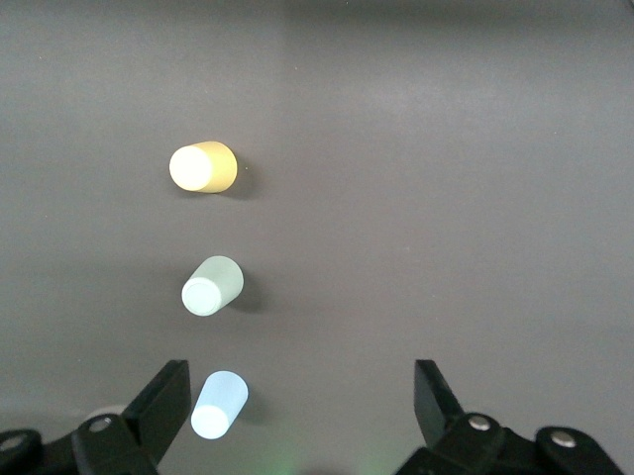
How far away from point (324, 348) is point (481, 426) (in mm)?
539

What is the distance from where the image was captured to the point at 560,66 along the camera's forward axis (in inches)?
20.34

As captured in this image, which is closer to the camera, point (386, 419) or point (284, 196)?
point (284, 196)

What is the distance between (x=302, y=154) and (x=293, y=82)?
101 mm

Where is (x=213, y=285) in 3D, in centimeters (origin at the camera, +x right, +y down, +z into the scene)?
(-14.3, 6.3, 51.6)

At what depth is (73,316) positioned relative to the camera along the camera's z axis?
0.637 m

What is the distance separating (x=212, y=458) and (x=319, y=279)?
0.391m

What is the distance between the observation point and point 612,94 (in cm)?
52.1

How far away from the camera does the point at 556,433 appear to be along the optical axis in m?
0.099

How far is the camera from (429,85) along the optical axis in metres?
0.531

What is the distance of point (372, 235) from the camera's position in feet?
1.904

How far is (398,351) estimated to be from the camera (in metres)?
0.618

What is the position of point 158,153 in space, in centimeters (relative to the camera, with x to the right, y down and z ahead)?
(-24.3, -12.8, 57.3)

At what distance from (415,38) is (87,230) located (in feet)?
1.868

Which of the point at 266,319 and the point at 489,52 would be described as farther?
the point at 266,319

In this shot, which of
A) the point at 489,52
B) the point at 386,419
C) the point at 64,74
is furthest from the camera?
the point at 386,419

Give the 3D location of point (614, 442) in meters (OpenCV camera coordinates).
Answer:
(0.489, 0.338, 0.632)

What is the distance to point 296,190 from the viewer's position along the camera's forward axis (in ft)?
1.878

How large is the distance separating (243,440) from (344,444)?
0.177 metres

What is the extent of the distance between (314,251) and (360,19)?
334mm

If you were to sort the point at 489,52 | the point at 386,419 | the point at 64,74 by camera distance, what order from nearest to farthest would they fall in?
the point at 489,52 → the point at 64,74 → the point at 386,419

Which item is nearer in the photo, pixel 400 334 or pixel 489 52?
pixel 489 52

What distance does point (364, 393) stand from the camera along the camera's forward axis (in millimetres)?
638
